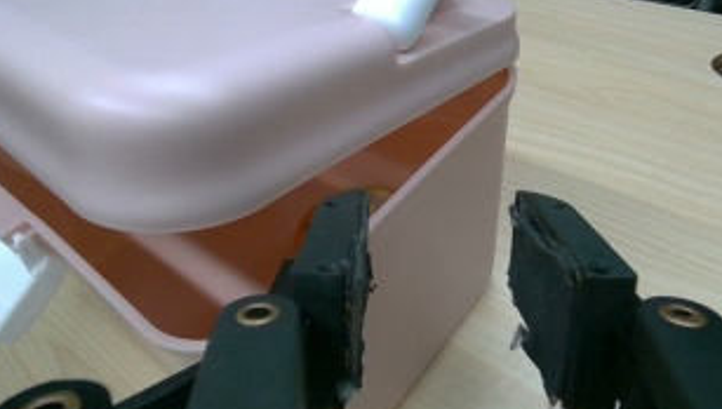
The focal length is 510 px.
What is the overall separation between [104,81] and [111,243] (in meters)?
0.24

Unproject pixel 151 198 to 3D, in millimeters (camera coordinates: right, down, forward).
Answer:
(-42, -1, 107)

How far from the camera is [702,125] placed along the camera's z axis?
336mm

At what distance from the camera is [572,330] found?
0.237 feet

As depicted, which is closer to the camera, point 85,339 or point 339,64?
point 339,64

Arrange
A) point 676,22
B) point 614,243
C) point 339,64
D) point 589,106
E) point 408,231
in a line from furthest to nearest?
1. point 676,22
2. point 589,106
3. point 614,243
4. point 408,231
5. point 339,64

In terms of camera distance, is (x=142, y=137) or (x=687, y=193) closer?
(x=142, y=137)

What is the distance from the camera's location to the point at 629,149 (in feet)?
1.08

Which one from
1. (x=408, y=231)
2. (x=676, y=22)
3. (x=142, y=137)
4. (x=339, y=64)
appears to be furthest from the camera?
(x=676, y=22)

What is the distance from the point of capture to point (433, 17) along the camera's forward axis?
0.16 metres

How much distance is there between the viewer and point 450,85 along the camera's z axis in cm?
15.9

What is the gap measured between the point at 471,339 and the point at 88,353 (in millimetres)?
200

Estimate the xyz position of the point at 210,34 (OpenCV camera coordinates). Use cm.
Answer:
(-3.2, -3.7, 11.2)

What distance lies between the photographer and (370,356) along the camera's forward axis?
0.585 ft

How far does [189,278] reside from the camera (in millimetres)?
299

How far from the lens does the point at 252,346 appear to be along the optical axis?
6.4 cm

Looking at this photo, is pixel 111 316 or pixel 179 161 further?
pixel 111 316

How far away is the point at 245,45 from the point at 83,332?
0.792 feet

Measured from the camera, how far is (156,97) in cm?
10.2

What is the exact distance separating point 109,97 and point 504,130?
13.8 centimetres

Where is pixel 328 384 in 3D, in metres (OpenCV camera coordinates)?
(-0.005, 0.027, 0.077)

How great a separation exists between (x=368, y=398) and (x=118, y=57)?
0.14 metres

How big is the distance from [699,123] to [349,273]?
0.36 metres
